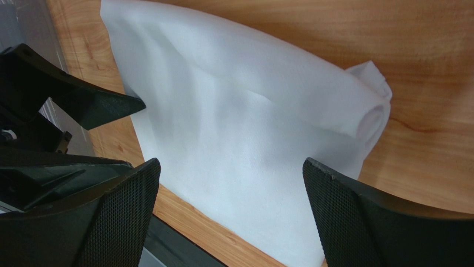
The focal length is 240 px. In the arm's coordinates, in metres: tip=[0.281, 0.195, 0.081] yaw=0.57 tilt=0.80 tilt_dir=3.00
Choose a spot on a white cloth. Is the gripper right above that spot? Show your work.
White cloth: at (256, 106)
Where the gripper would land: (263, 141)
Gap right in the picture ≈ -0.008 m
Gap up in the picture ≈ 0.024 m
Picture right, in the arm's axes = (cos(yaw), sin(yaw)) = (cos(0.57), sin(0.57)) = (0.842, 0.540)
Picture up, in the arm's axes = (-sin(yaw), cos(yaw)) = (-0.540, 0.842)
Move = gap right · picture right + gap up · picture up = -0.008 · (0.842, 0.540) + 0.024 · (-0.540, 0.842) = (-0.020, 0.016) m
Target = tip + move = (0.281, 0.195) + (-0.020, 0.016) = (0.261, 0.211) m
Distance to move = √((-0.020)² + 0.016²) = 0.026 m
Lined up (within 0.02 m)? 0.026 ≥ 0.02, so no
